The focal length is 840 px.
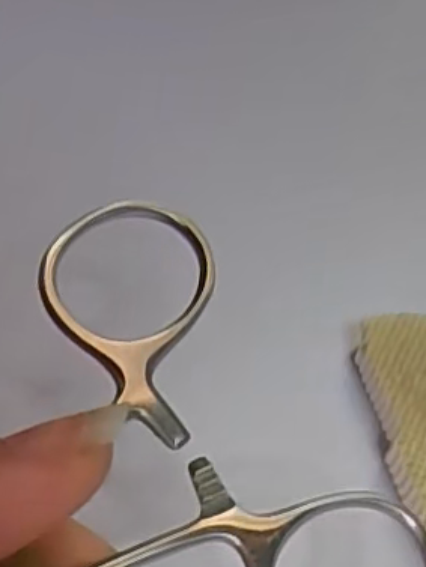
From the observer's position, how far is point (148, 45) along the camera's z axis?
1.177 ft

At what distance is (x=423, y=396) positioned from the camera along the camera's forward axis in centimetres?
16.2

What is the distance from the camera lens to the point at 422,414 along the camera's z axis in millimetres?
160

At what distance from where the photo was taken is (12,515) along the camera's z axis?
3.69 inches
